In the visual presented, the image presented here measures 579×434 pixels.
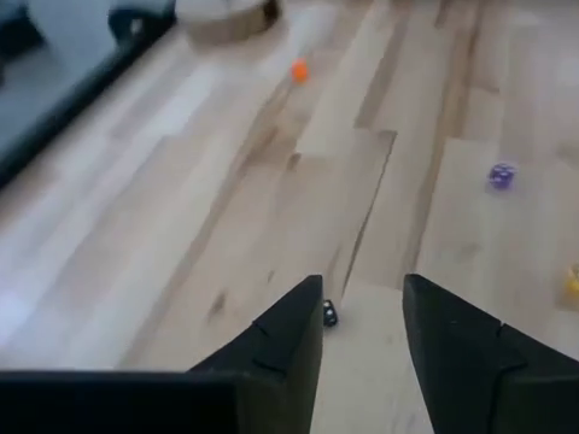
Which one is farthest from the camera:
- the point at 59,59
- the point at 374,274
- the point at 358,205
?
the point at 59,59

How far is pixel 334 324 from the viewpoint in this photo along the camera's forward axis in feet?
0.834

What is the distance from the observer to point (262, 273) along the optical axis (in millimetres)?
291

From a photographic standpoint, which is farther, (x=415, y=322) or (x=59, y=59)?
(x=59, y=59)

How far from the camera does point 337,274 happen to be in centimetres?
27.7

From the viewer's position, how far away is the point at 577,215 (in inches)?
10.29

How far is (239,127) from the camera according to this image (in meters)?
0.402

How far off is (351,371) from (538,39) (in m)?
0.399

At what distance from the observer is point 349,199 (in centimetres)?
31.5

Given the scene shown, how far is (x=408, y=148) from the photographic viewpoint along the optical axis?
33.5cm

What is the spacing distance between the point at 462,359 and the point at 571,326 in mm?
211

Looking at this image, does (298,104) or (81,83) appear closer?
(298,104)

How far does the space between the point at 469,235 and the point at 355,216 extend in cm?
8.6

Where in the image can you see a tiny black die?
[328,315]

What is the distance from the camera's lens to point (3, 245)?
367mm

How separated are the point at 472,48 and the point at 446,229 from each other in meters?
0.244

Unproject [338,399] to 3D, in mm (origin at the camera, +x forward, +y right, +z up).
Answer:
(226, 29, -108)

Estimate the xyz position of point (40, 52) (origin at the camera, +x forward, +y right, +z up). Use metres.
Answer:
(2.900, -1.724, 1.149)
